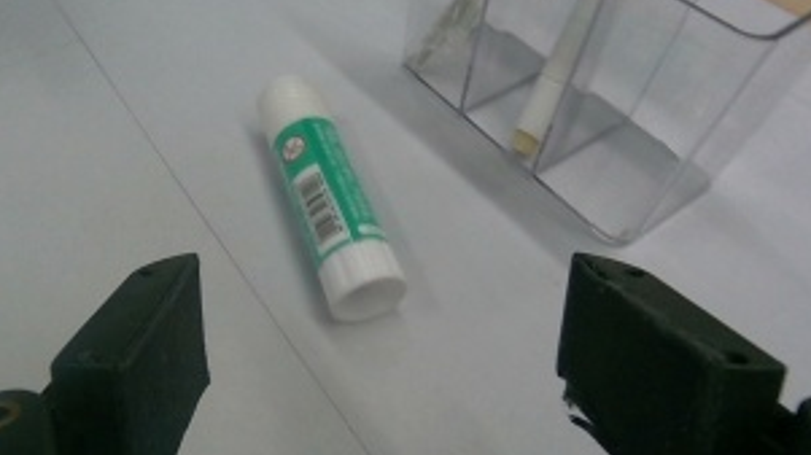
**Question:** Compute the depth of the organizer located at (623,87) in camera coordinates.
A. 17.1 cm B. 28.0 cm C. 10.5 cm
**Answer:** A. 17.1 cm

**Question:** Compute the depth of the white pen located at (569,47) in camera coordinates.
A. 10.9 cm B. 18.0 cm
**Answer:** B. 18.0 cm

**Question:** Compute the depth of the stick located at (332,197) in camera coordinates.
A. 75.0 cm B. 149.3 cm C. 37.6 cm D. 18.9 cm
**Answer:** D. 18.9 cm

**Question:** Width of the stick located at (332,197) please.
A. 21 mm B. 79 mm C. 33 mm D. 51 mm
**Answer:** A. 21 mm

